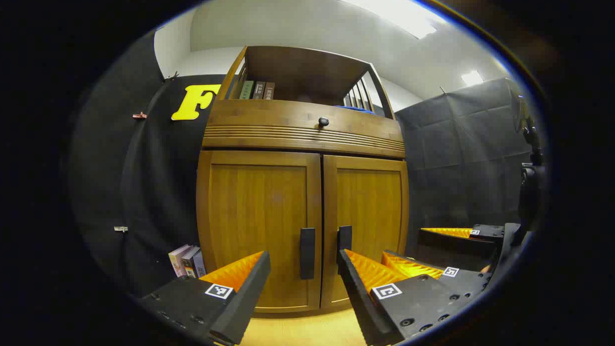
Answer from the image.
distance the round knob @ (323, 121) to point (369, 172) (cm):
19
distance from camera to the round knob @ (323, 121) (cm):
37
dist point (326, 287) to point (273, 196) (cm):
31
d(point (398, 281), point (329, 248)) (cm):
30
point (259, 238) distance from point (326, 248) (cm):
16
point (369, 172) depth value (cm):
40
